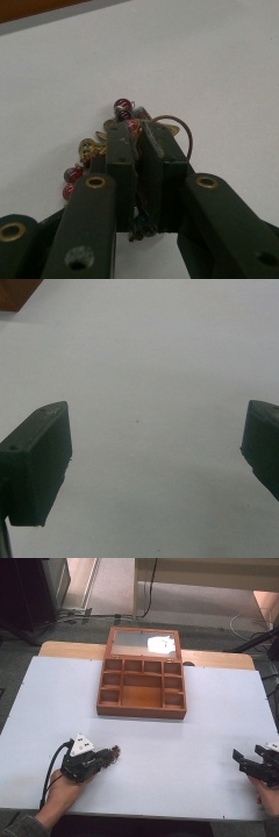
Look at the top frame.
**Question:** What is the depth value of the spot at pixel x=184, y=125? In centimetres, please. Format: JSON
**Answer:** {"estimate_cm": 15}

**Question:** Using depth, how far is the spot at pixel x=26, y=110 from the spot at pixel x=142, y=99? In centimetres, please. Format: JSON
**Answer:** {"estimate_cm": 7}

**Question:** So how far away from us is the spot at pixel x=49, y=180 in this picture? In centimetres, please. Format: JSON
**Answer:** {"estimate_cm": 11}

